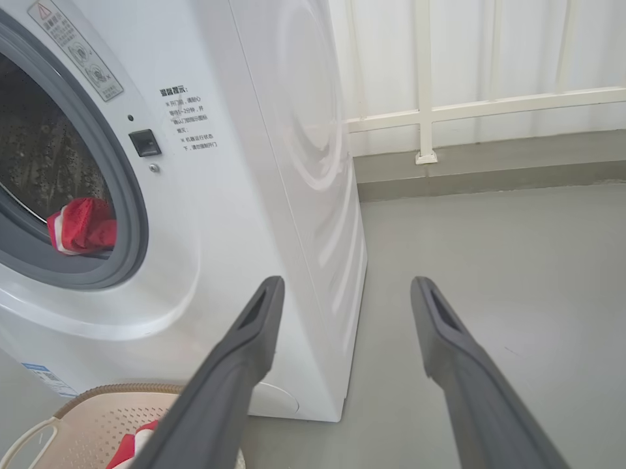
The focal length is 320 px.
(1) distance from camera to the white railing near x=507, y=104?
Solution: approx. 1023 mm
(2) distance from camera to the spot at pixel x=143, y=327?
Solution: approx. 447 mm
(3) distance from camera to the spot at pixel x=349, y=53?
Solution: approx. 1102 mm
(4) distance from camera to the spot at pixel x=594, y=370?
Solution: approx. 470 mm
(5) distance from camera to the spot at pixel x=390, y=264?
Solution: approx. 829 mm
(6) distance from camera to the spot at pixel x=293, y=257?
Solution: approx. 344 mm
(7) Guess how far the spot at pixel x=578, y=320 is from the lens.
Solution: approx. 557 mm
